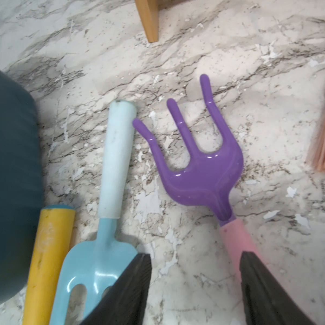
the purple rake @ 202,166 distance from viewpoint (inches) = 6.0
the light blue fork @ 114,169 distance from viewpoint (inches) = 6.2
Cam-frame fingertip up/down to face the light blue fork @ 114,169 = up
